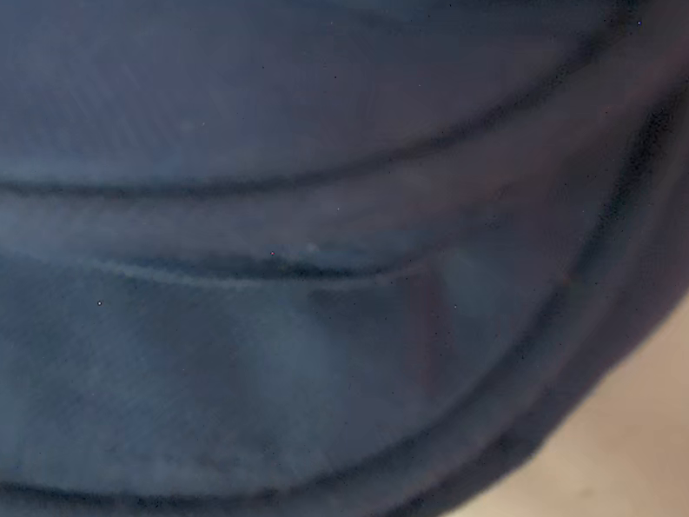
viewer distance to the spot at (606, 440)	197 millimeters
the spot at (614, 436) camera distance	197 millimeters
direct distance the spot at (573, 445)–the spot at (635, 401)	21 millimeters
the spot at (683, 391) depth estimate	202 millimeters
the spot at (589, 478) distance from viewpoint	195 millimeters
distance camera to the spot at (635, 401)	200 millimeters
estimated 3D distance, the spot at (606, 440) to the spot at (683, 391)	25 millimeters
